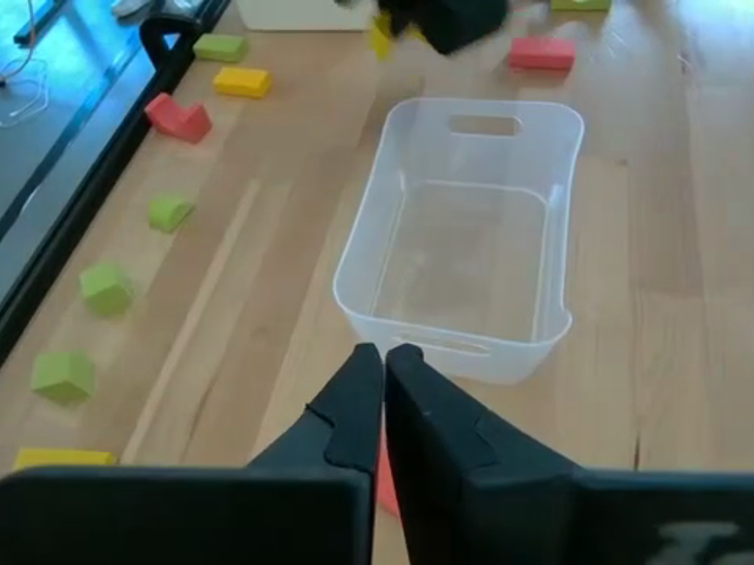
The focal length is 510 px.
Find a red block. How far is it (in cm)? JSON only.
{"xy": [536, 52], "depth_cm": 50.6}
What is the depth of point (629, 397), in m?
0.33
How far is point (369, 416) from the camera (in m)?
0.07
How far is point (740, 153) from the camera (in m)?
0.41
